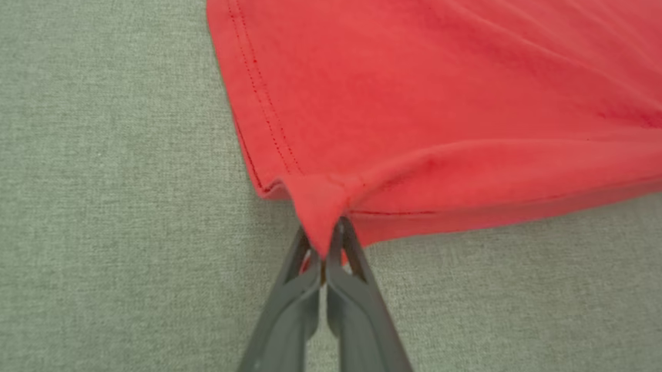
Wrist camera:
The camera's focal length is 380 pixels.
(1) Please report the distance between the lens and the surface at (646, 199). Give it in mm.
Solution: 197 mm
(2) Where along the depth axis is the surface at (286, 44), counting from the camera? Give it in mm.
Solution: 184 mm
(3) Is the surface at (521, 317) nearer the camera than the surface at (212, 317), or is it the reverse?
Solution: the surface at (212, 317)
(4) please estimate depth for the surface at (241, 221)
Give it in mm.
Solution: 146 mm
